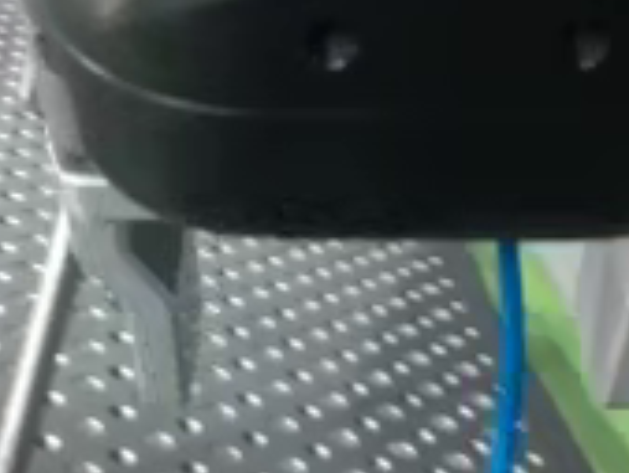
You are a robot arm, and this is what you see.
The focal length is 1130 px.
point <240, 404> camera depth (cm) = 34.2
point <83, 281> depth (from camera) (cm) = 37.9
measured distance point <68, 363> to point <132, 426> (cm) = 3.2
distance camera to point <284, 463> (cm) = 32.6
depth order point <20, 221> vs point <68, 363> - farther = point <20, 221>
